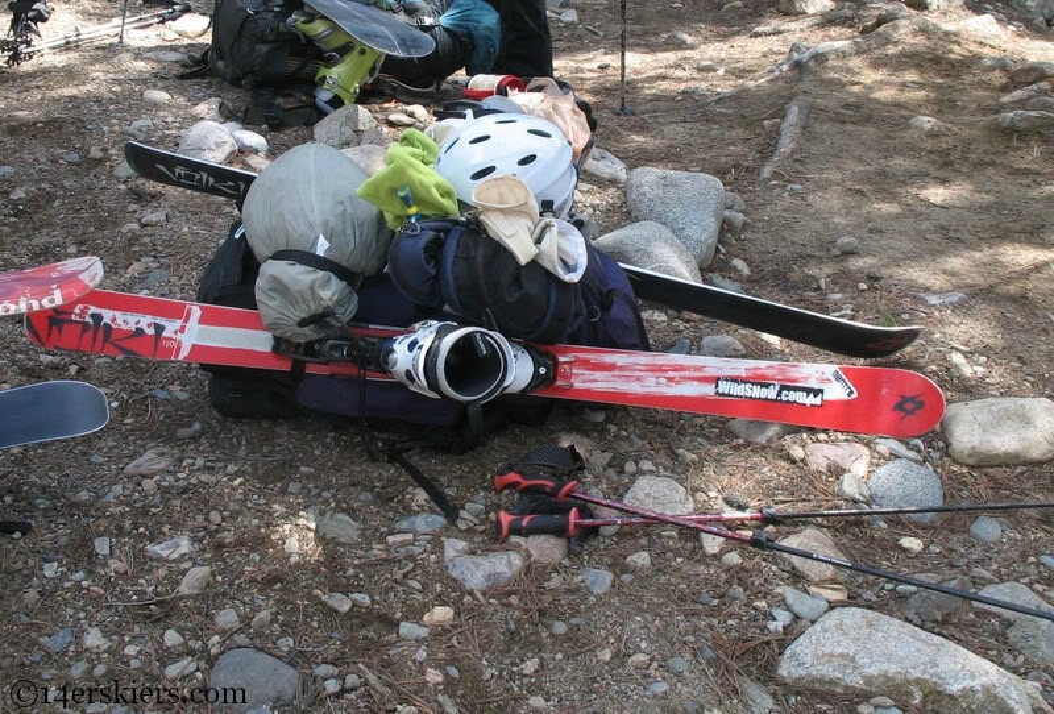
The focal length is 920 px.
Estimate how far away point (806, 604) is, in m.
2.46
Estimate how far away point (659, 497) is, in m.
2.85
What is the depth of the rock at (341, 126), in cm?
503.9
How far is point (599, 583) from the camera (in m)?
2.54
